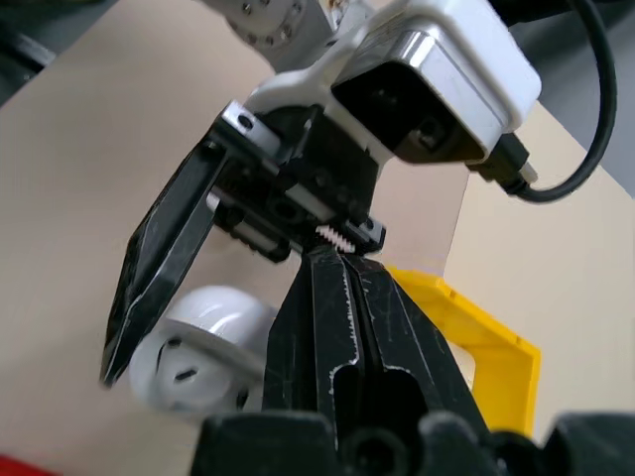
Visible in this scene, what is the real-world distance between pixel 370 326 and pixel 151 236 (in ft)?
0.245

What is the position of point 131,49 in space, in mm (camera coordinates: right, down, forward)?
(-134, -139, 285)

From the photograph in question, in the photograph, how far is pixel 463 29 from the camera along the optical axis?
9.6 centimetres

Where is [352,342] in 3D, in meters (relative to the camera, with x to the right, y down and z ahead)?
(0.006, 0.016, 0.062)

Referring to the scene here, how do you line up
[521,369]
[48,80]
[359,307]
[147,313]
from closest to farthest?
1. [359,307]
2. [147,313]
3. [48,80]
4. [521,369]

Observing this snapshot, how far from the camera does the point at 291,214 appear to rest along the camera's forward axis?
0.482ft

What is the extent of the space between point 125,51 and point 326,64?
8.69 inches

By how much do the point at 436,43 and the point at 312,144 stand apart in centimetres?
5.1

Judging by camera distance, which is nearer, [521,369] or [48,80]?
[48,80]

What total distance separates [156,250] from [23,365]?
6.96 inches

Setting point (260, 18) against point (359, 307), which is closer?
point (359, 307)

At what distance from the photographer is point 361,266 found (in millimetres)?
81

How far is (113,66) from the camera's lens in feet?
0.907

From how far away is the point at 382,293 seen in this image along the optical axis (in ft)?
0.238

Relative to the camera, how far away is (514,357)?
356mm

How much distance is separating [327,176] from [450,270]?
0.315 m

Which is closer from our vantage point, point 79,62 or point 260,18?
point 260,18

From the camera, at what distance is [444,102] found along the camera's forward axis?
10.0cm

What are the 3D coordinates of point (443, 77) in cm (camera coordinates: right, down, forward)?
(3.2, -4.0, 9.7)

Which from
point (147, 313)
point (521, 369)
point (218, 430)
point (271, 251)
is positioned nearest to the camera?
point (218, 430)

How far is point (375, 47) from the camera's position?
105 millimetres

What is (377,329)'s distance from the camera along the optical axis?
65 millimetres
